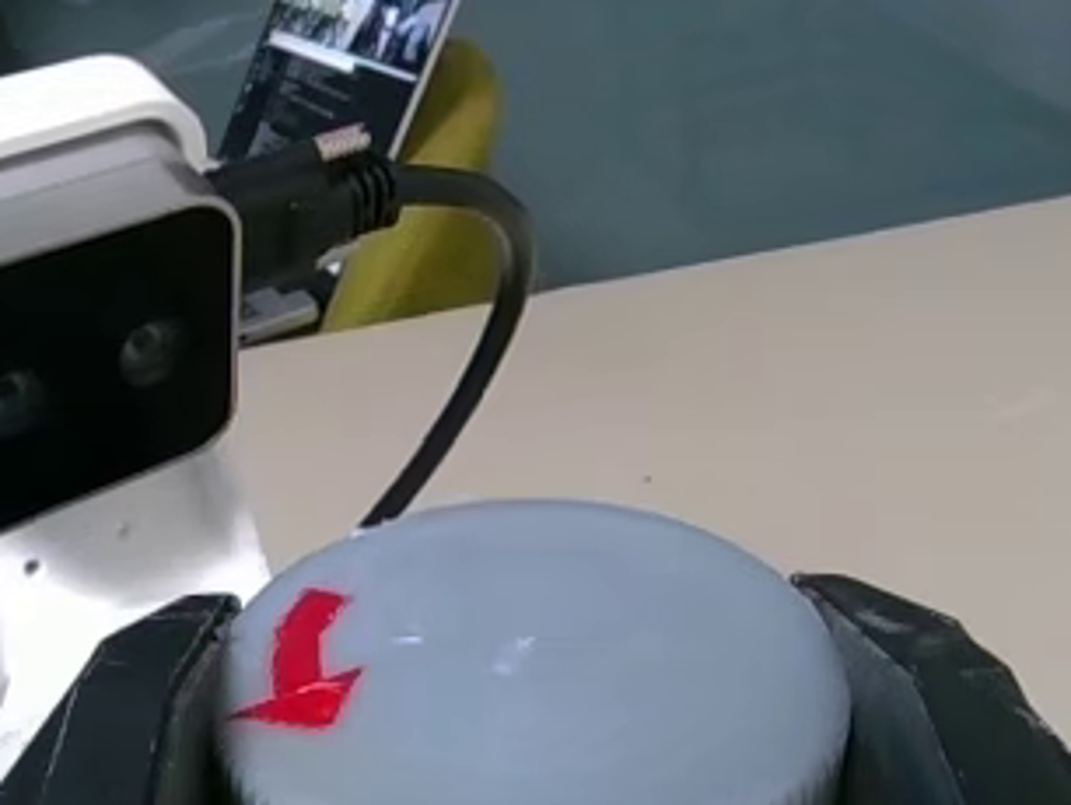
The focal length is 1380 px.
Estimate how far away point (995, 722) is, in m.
0.100
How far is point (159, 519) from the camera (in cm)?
20.3
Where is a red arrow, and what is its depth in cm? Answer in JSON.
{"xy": [306, 694], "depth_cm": 10.9}
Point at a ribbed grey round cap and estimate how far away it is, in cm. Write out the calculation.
Position in the image: (540, 729)
Edge pixels: (226, 719), (841, 748)
Span in the image = sqrt((841 - 226)^2 + (748 - 719)^2) = 616 px
True span ≈ 4.8 cm
Distance = focal length * true span / span in the image = 1380 * 4.8 / 616 = 10.8 cm
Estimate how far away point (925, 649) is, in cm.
10.8
